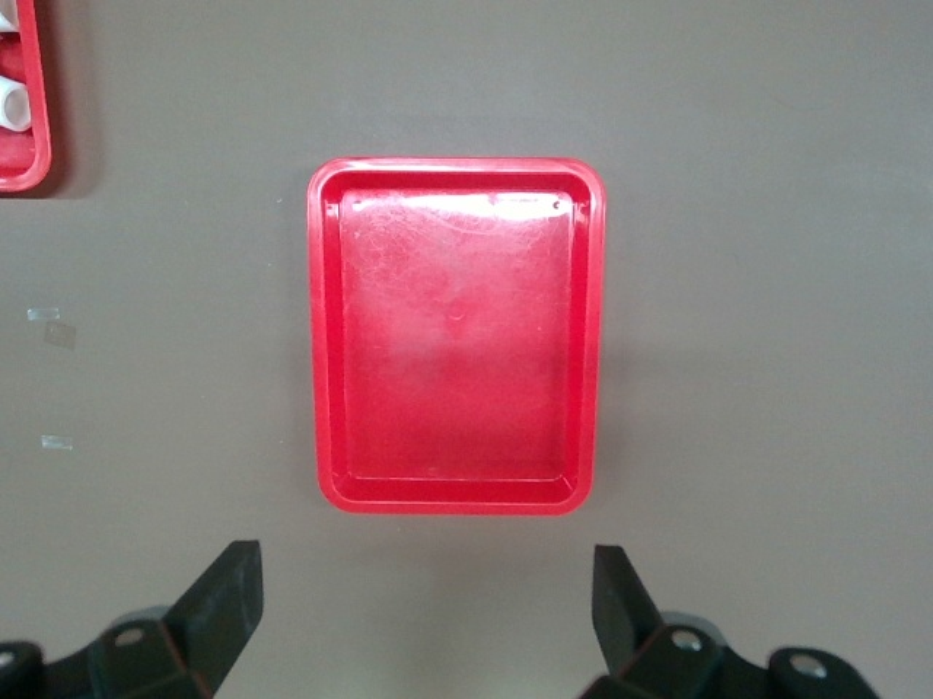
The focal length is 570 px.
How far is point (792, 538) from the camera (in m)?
0.578
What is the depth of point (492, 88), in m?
0.508
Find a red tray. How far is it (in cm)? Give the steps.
Location: (458, 268)
Opposite edges: (456, 159), (456, 513)
Size in the image = 513 - 159 = 354 px
Physical size ≈ 33.0 cm
Depth = focal length * physical size / size in the image = 570 * 33.0 / 354 = 53.1 cm
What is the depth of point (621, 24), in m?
0.497
